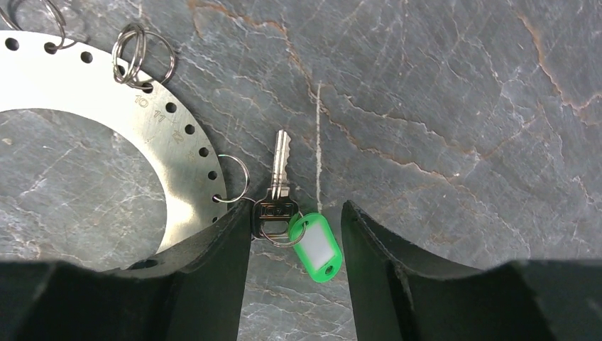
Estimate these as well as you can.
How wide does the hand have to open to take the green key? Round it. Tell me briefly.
The width across the green key works out to 0.02 meters.
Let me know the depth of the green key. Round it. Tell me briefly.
In this image, the depth of the green key is roughly 0.15 meters.
